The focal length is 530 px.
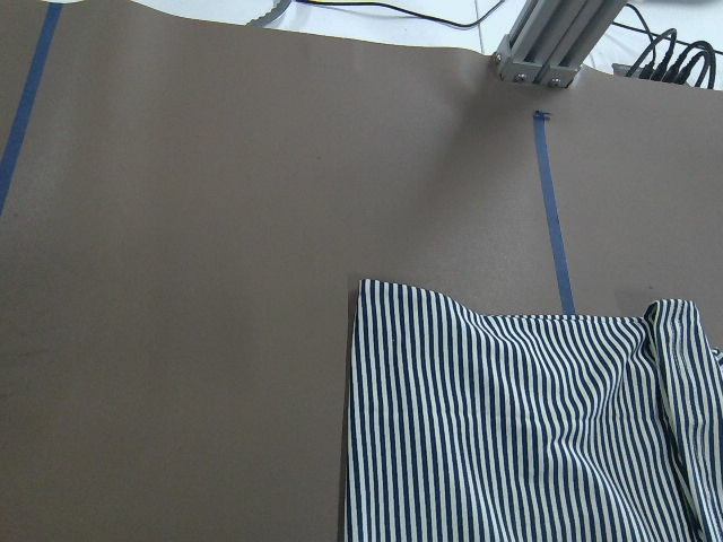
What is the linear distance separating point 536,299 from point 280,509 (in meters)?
0.226

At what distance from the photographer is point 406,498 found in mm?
315

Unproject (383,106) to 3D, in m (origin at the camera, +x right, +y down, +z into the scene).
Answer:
(0.018, -0.137, 0.429)

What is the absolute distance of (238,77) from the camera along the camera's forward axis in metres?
0.415

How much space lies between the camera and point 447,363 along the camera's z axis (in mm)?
350

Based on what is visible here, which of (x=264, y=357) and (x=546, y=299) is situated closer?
(x=264, y=357)

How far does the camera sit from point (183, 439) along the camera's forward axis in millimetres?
309

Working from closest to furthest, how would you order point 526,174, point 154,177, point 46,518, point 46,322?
point 46,518
point 46,322
point 154,177
point 526,174

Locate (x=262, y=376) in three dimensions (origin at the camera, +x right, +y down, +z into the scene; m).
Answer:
(-0.062, 0.064, 0.330)

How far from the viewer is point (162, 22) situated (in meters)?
0.423

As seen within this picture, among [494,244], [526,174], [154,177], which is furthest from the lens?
[526,174]

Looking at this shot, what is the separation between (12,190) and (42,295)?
0.080m

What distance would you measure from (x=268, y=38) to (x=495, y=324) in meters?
0.295

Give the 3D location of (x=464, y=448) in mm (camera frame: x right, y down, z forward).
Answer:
(65, 111, 334)

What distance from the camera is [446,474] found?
1.050 ft

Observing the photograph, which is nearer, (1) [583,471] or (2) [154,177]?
(1) [583,471]

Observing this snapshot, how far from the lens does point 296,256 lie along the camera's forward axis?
366 millimetres

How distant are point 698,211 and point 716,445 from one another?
0.644 ft

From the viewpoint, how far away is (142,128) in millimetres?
383

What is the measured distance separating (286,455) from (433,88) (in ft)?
1.032

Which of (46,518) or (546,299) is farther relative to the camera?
(546,299)

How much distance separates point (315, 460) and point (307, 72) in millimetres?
299

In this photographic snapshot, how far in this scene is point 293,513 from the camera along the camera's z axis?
0.303m
